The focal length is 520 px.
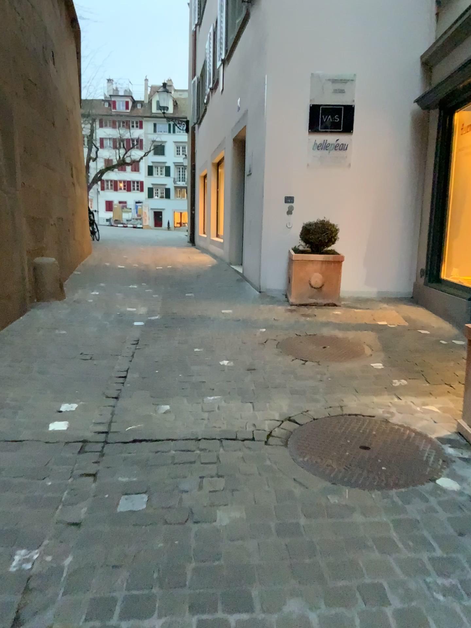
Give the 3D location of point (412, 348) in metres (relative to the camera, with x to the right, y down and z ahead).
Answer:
(1.37, 0.32, 4.01)

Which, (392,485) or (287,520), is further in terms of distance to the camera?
(392,485)

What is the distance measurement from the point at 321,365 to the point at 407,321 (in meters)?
1.51

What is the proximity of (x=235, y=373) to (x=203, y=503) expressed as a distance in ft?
4.88

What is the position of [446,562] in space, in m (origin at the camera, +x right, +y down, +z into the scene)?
(0.70, 0.84, 1.72)

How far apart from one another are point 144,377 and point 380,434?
154cm

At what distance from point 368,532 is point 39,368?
2.48 meters

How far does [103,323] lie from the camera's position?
468cm

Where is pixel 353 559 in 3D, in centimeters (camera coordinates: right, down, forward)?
(40, 84, 174)

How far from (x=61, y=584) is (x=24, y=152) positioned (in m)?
4.11

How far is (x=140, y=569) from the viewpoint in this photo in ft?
5.59

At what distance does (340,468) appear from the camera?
231cm

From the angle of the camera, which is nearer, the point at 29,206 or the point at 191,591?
the point at 191,591

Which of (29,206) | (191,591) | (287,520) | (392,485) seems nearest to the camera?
(191,591)

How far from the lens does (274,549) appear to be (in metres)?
1.78

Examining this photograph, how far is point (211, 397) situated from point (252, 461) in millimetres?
762

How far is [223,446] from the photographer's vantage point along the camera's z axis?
2527 mm

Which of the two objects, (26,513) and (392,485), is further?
(392,485)

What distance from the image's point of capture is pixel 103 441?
101 inches

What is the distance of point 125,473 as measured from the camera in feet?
7.49

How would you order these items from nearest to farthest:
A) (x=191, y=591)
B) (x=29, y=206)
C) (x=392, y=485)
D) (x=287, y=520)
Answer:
(x=191, y=591) < (x=287, y=520) < (x=392, y=485) < (x=29, y=206)

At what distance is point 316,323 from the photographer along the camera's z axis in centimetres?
474

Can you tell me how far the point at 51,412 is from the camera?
9.39ft
